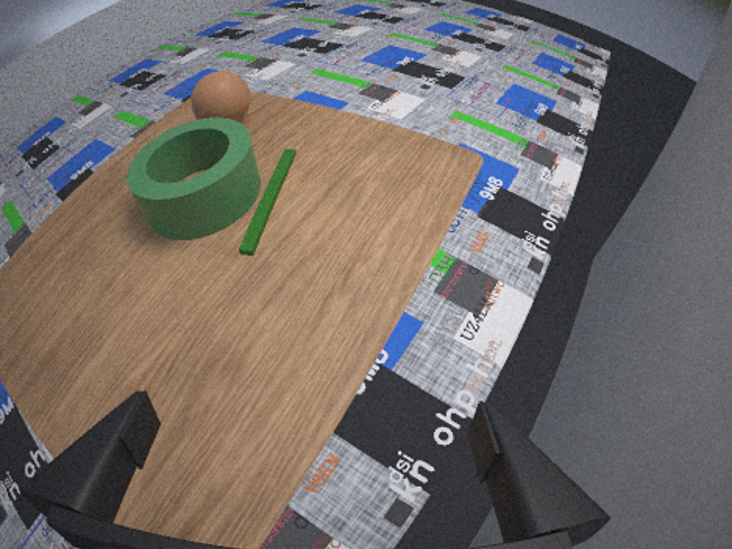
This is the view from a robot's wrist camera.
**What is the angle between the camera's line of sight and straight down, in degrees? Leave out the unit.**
36

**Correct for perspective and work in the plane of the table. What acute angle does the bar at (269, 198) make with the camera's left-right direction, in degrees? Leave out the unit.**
82

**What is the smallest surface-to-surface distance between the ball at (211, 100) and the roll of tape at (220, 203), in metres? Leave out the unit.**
0.031

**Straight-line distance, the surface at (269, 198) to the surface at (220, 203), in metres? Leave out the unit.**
0.045

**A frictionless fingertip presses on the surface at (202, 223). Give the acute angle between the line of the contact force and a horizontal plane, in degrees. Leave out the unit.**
0

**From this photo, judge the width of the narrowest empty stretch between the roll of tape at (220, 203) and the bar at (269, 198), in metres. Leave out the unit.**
0.007

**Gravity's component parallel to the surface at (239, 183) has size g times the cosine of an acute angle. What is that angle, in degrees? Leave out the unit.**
0

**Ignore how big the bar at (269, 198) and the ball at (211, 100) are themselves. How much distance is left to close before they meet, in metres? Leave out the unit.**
0.073

